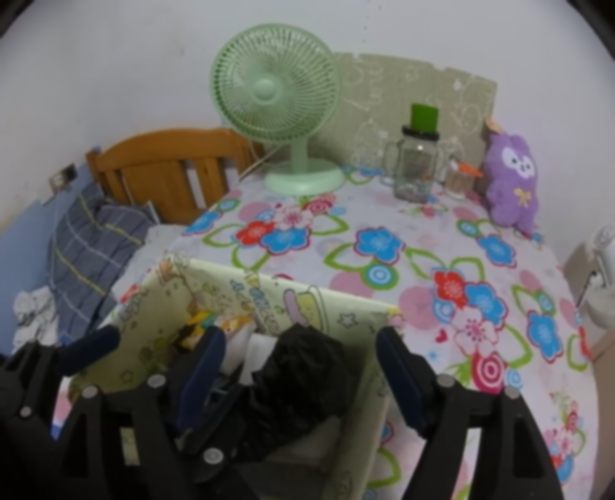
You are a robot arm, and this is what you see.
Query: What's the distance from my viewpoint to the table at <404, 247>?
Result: Measured from the camera, the table at <404, 247> is 35 centimetres away.
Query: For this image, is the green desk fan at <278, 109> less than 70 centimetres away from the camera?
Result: yes
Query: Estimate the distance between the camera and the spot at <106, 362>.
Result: The depth of the spot at <106, 362> is 13 centimetres.
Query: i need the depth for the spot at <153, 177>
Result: Measured from the camera, the spot at <153, 177> is 76 centimetres away.
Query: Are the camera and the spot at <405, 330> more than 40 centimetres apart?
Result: no
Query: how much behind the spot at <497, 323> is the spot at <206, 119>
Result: The camera's distance to the spot at <206, 119> is greater than its distance to the spot at <497, 323> by 37 centimetres.
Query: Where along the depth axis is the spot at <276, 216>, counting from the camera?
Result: The depth of the spot at <276, 216> is 42 centimetres.
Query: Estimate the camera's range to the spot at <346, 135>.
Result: The photo places the spot at <346, 135> at a depth of 55 centimetres.
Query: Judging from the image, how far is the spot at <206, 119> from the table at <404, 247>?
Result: A straight line from the spot at <206, 119> to the table at <404, 247> would be 62 centimetres long.
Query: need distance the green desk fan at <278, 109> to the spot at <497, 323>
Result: Measured point to point, the green desk fan at <278, 109> and the spot at <497, 323> are 42 centimetres apart.
